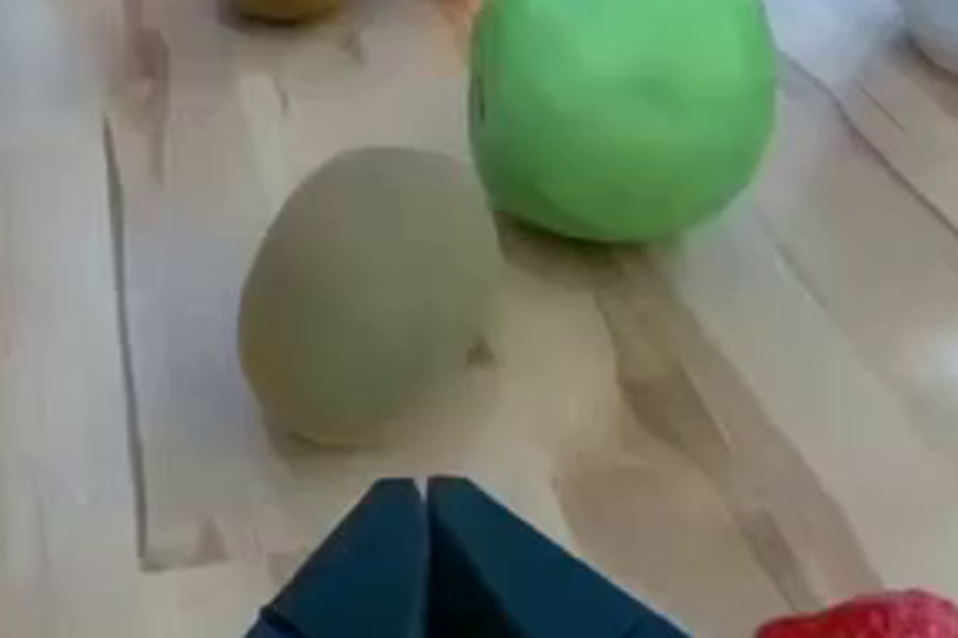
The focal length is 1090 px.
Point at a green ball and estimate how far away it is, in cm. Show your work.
Pixel: (625, 51)
Edge pixels: (472, 86), (772, 86)
Apparent span = 772 − 472 = 300 px
Physical span ≈ 7.0 cm
Distance = focal length × physical span / apparent span = 1090 × 7.0 / 300 = 25.4 cm
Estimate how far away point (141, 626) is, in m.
0.21
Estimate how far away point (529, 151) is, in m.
0.26
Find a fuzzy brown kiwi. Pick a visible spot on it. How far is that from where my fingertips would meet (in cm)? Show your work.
Where the fingertips would meet: pixel (444, 535), depth ≈ 10.9 cm
Fuzzy brown kiwi: pixel (382, 258), depth ≈ 21.7 cm
Forward = object depth − fingertip depth = 21.7 − 10.9 = 10.8 cm
Right of the fingertips ≈ -0.2 cm
Down from the fingertips ≈ -3.7 cm
Distance = √(forward² + right² + down²) = √(10.8² + (-0.2)² + (-3.7)²) = 11.4 cm
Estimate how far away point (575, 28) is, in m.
0.25
